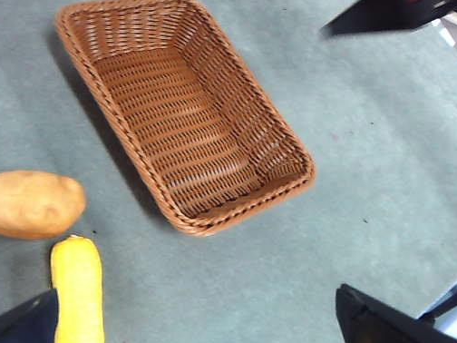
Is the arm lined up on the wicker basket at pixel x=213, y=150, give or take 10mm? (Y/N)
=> N.
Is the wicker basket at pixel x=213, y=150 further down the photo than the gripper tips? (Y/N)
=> N.
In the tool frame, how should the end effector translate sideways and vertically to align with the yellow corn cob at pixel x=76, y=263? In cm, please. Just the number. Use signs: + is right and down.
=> [-10.3, 8.7]
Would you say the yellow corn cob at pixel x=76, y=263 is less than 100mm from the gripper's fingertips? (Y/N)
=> N.
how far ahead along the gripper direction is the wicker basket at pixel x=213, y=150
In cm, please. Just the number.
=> 38.3
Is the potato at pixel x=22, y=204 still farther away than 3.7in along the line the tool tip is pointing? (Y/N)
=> Y.
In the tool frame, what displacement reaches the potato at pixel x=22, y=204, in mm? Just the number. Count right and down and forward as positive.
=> [-146, 38, 207]
